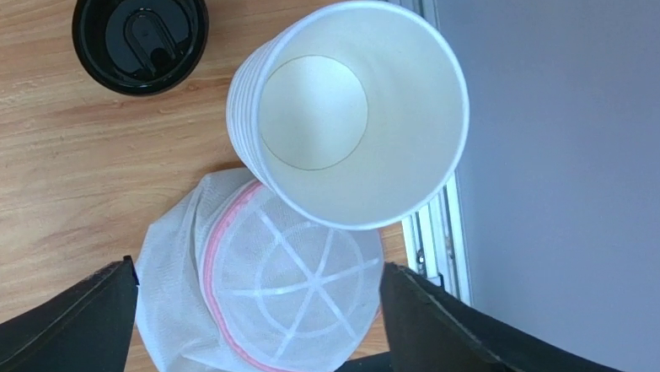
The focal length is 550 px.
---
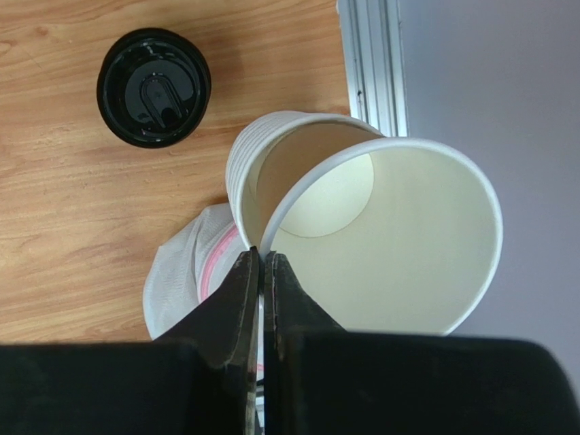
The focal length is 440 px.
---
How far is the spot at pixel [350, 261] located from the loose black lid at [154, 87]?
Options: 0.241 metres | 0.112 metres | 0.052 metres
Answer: 0.241 metres
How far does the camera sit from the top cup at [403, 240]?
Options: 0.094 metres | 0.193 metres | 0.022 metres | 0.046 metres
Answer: 0.193 metres
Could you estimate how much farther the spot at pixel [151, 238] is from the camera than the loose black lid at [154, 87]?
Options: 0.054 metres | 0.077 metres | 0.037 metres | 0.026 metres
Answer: 0.077 metres
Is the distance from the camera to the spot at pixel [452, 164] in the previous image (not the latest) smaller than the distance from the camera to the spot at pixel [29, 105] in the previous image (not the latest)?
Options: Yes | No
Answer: Yes
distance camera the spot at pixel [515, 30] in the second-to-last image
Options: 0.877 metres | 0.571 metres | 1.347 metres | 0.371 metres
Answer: 0.371 metres
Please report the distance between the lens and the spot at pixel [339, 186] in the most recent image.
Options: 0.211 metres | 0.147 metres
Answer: 0.211 metres
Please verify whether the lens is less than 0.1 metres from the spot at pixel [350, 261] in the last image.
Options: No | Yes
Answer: No
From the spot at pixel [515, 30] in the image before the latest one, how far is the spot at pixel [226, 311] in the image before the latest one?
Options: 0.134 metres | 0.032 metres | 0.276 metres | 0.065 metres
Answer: 0.276 metres
